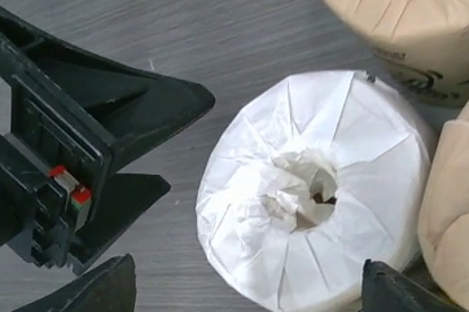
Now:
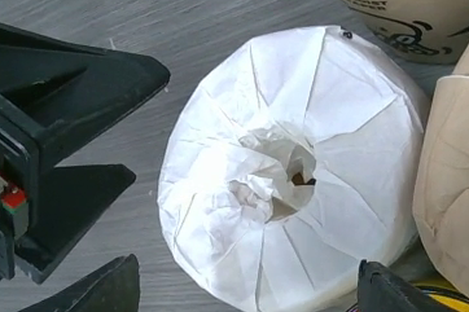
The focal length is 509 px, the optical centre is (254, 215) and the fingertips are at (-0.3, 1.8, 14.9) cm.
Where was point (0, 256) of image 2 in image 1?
[58, 246]
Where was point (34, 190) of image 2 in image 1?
[99, 191]
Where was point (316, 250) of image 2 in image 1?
[333, 259]
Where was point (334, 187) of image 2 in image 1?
[352, 206]
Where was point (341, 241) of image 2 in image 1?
[355, 252]
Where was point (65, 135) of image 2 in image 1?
[131, 146]
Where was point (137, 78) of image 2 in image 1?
[189, 102]
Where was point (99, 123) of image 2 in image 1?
[156, 138]
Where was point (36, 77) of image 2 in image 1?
[109, 95]
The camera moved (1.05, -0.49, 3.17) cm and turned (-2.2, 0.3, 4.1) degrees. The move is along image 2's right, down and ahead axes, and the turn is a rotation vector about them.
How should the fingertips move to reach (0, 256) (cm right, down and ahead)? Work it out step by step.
In image 1: (58, 246)
Lens distortion: small
With the camera's turn undone = (58, 246) rotated by (2.2, -0.3, -4.1) degrees = (57, 240)
Disparity in x = 57 - 0 = 57 px
Pixels from centre = 57 - 254 = -197 px
Depth = (focal length * move right - pixels from centre * move ahead) / disparity = (509 * 1.05 - (-197) * 3.17) / 57 = (534.45 - (-624.49)) / 57 = 1158.94 / 57 = 20.3 cm
Right of the camera = (x - centre x) * depth / focal length = (0 - 254) * 20.3 / 509 = -10.1 cm
Down from the camera = (y - centre y) * depth / focal length = (256 - 215) * 20.3 / 509 = 1.6 cm
From the fingertips = (right, down, depth) - fingertips = (-10.1, 1.6, 20.3) - (-0.3, 1.8, 14.9) = (-9.8, -0.2, 5.4) cm
Is that point where the fingertips would close? no
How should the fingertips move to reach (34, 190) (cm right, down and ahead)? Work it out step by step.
In image 1: (99, 191)
Lens distortion: small
With the camera's turn undone = (99, 191) rotated by (2.2, -0.3, -4.1) degrees = (94, 183)
Disparity in x = 94 - 34 = 60 px
Pixels from centre = 94 - 254 = -160 px
Depth = (focal length * move right - pixels from centre * move ahead) / disparity = (509 * 1.05 - (-160) * 3.17) / 60 = (534.45 - (-507.2)) / 60 = 1041.65 / 60 = 17.4 cm
Right of the camera = (x - centre x) * depth / focal length = (34 - 254) * 17.4 / 509 = -7.5 cm
Down from the camera = (y - centre y) * depth / focal length = (190 - 215) * 17.4 / 509 = -0.9 cm
From the fingertips = (right, down, depth) - fingertips = (-7.5, -0.9, 17.4) - (-0.3, 1.8, 14.9) = (-7.2, -2.7, 2.5) cm
Is that point where the fingertips would close? no
